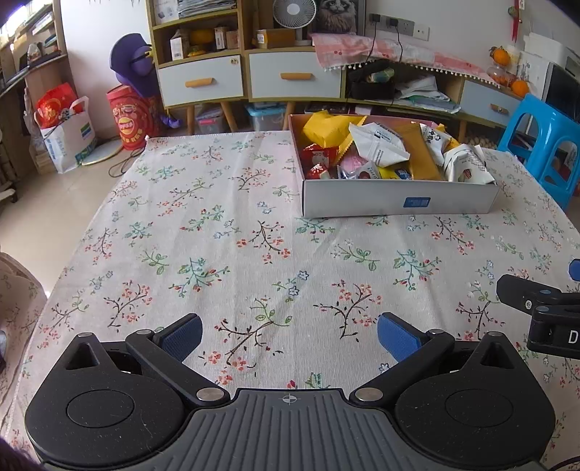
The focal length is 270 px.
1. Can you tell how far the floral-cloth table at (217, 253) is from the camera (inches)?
9.9 inches
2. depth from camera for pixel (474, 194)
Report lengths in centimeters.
26.0 centimeters
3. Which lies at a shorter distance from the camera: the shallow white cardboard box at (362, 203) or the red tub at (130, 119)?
the shallow white cardboard box
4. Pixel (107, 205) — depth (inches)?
12.4 inches
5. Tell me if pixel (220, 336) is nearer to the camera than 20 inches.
yes
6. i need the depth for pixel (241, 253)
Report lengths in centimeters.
25.2 centimeters
